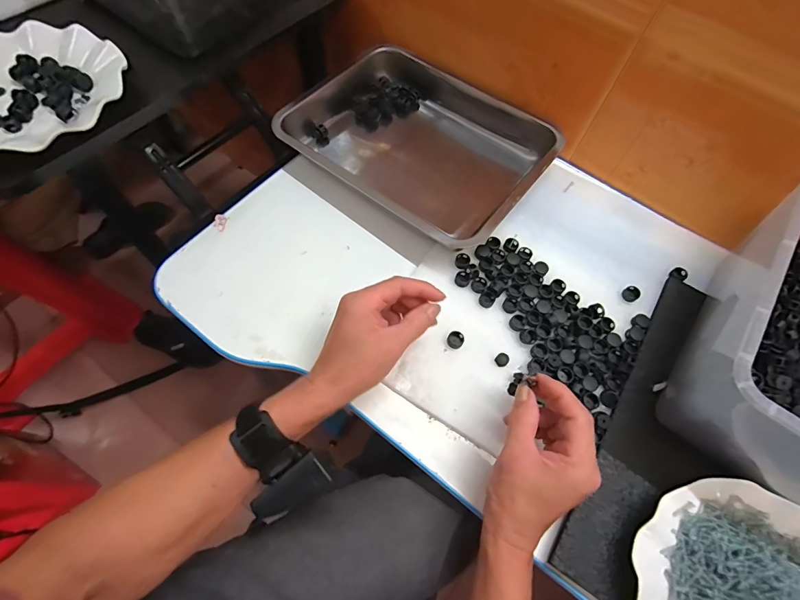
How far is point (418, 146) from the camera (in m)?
0.505
